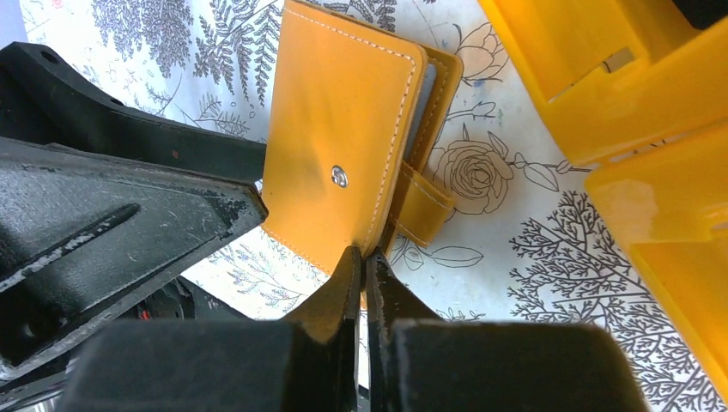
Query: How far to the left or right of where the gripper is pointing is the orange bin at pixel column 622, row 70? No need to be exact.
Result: Right 40 millimeters.
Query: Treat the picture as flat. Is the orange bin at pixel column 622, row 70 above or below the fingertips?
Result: Above.
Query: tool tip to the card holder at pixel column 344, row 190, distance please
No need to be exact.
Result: 30 millimeters.
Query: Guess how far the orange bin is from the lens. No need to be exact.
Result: 56 millimeters.
